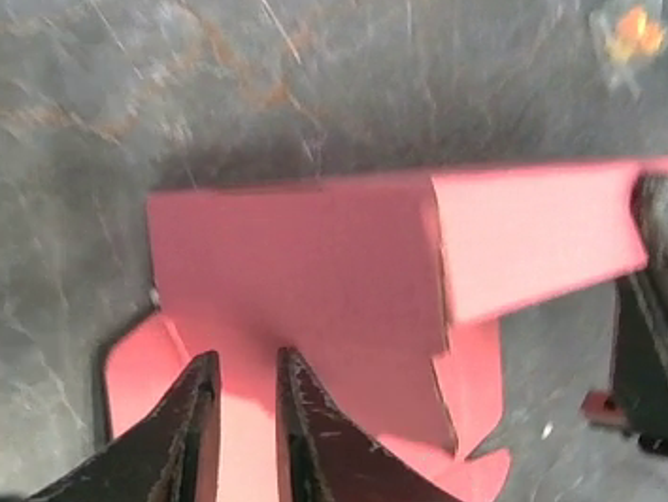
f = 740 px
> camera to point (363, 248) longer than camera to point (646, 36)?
No
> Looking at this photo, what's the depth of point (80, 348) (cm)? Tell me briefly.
The z-distance from the camera to point (80, 348) is 16.0 cm.
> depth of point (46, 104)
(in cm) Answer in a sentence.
From the viewpoint of this photo, point (46, 104) is 14.9 cm away.
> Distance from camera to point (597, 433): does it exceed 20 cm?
Yes
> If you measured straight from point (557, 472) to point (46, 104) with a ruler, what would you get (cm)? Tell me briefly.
distance from point (557, 472) to point (46, 104) is roughly 28.9 cm
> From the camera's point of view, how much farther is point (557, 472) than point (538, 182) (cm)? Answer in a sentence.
The offset in depth of point (557, 472) relative to point (538, 182) is 20.8 cm.
